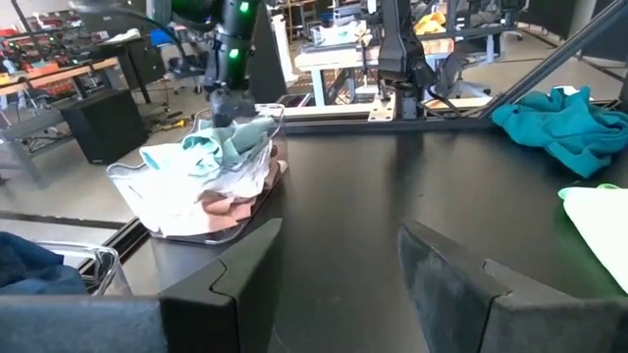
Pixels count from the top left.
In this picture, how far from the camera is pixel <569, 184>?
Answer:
about 42.0 centimeters
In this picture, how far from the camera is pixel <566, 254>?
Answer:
about 32.1 centimeters
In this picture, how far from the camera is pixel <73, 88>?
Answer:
about 312.3 centimeters
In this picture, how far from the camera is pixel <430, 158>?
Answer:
about 53.3 centimeters
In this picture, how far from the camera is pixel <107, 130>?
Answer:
about 298.8 centimeters
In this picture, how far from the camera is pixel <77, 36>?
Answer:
about 335.4 centimeters
